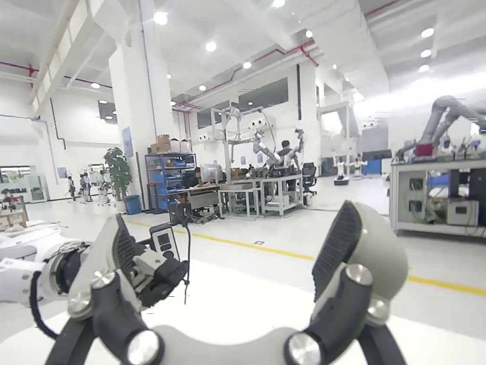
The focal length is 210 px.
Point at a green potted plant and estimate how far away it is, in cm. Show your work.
Location: (115, 161)
Edge pixels: (112, 147), (125, 195)
Span in the image = √((125 - 112)² + (195 - 147)²) = 50 px
Real span ≈ 135.0 cm
Depth = focal length · real span / span in the image = 210 · 135.0 / 50 = 567.0 cm
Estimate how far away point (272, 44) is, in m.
6.241
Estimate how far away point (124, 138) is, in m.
5.758
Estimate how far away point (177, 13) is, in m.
5.463
